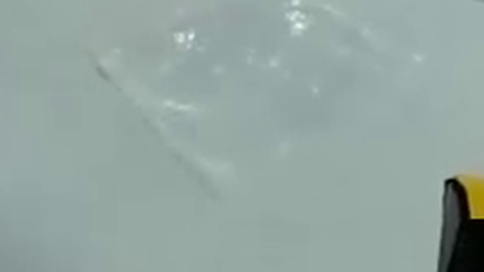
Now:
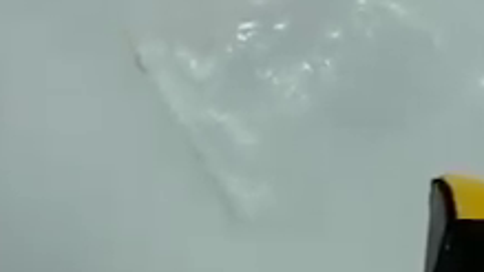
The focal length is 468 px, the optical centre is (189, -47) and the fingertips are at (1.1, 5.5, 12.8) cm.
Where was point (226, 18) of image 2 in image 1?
[171, 27]
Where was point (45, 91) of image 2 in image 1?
[17, 102]
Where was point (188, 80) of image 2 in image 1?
[147, 82]
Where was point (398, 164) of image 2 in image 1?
[355, 142]
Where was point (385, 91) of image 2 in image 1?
[329, 78]
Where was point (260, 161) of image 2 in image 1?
[224, 144]
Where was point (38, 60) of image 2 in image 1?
[6, 76]
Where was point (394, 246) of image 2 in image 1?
[365, 218]
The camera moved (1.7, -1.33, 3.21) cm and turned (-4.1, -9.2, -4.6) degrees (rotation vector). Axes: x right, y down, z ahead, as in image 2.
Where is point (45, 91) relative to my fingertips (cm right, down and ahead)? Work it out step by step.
Match in image 1: (17, 102)
Lens distortion: too large to triangulate
Depth by eye ≈ 26.8 cm
Right of the camera ≈ -8.8 cm
Down from the camera ≈ 8.5 cm
From the fingertips = (right, down, depth) − fingertips = (-8.8, 8.5, 26.8) − (1.1, 5.5, 12.8) = (-9.9, 3.0, 14.0) cm
Would closing now pinch that exact spot? no
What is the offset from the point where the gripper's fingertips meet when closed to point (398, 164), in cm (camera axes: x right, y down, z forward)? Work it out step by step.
Match in image 1: (355, 142)
Lens distortion: too large to triangulate
Depth by eye ≈ 23.2 cm
Right of the camera ≈ 12.2 cm
Down from the camera ≈ 12.2 cm
From the fingertips = (right, down, depth) − fingertips = (12.2, 12.2, 23.2) − (1.1, 5.5, 12.8) = (11.1, 6.7, 10.4) cm
Would closing now pinch that exact spot? no
